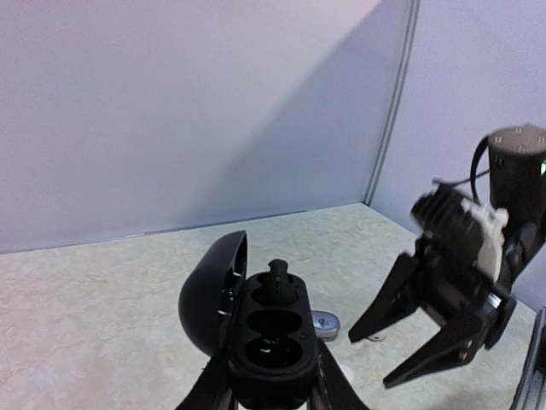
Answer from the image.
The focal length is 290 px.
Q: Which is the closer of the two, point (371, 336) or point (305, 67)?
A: Point (371, 336) sits closer.
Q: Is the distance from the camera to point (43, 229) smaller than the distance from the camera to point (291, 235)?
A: Yes.
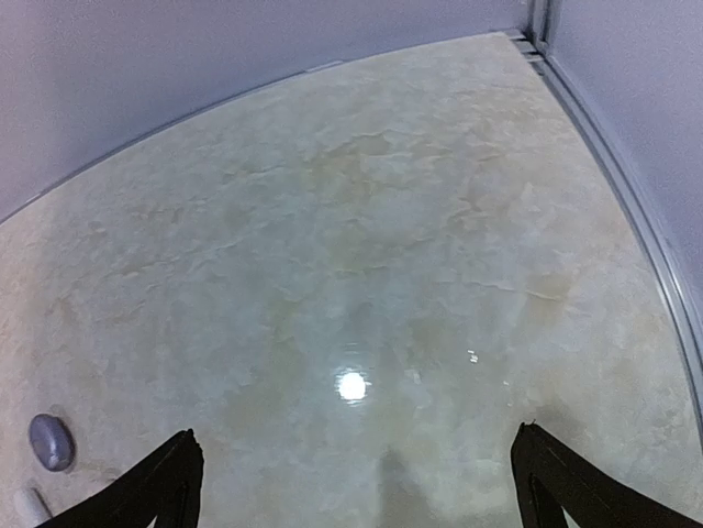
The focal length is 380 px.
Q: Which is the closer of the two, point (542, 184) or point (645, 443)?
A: Point (645, 443) sits closer.
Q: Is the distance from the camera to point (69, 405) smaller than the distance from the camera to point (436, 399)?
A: No.
